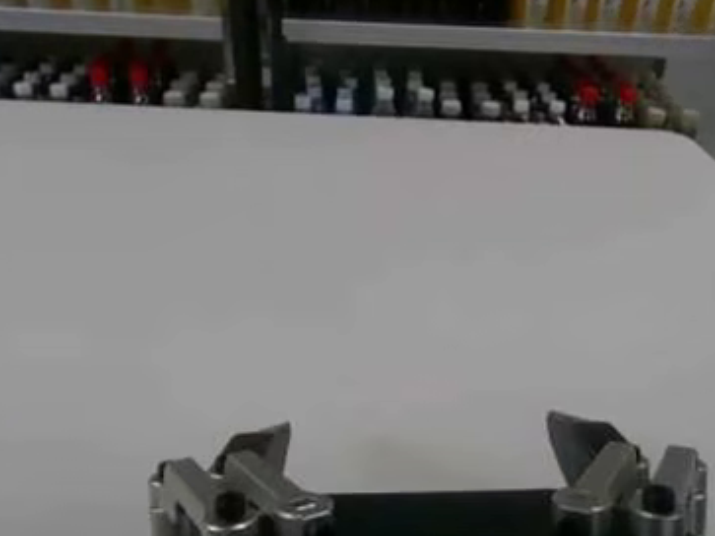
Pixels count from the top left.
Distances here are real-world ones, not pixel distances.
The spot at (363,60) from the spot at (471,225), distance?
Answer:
Approx. 1143mm.
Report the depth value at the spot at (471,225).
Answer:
Approx. 430mm.
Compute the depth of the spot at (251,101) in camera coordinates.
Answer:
Approx. 1218mm.
